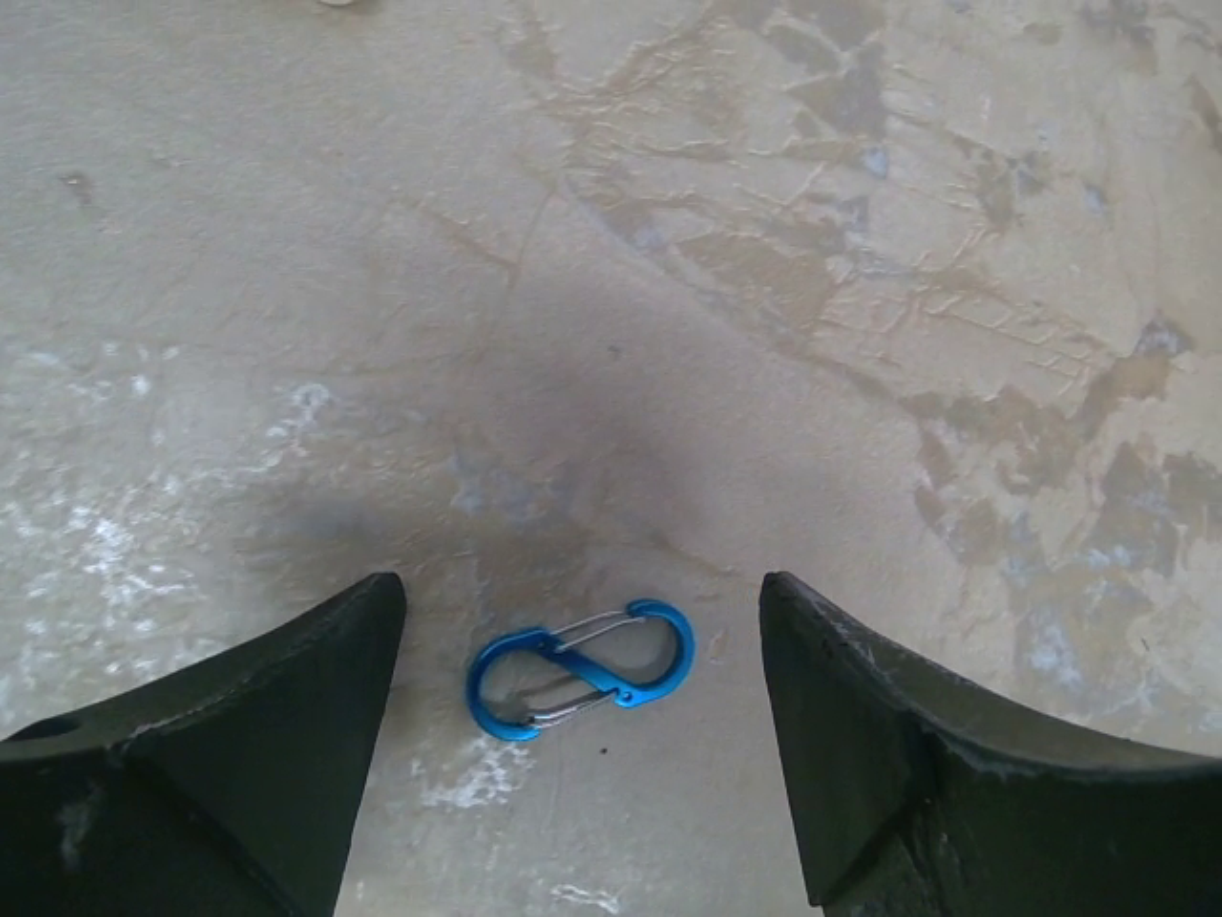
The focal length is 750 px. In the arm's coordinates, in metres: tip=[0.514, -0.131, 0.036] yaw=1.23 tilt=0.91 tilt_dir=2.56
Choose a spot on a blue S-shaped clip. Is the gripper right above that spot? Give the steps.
Blue S-shaped clip: at (541, 640)
Where the gripper would land: (559, 580)
Offset right in the image ≈ -0.004 m
Offset up in the image ≈ -0.012 m
Image right, in the arm's axes = (cos(yaw), sin(yaw)) = (cos(1.23), sin(1.23)) = (0.334, 0.942)
Image up, in the arm's axes = (-sin(yaw), cos(yaw)) = (-0.942, 0.334)
Move = offset right × image right + offset up × image up = -0.004 × (0.334, 0.942) + (-0.012) × (-0.942, 0.334) = (0.010, -0.008) m
Target = tip + move = (0.514, -0.131) + (0.010, -0.008) = (0.524, -0.139) m
Distance to move = √(0.010² + (-0.008)²) = 0.013 m
Lined up (within 0.02 m)? 0.013 < 0.02, so yes
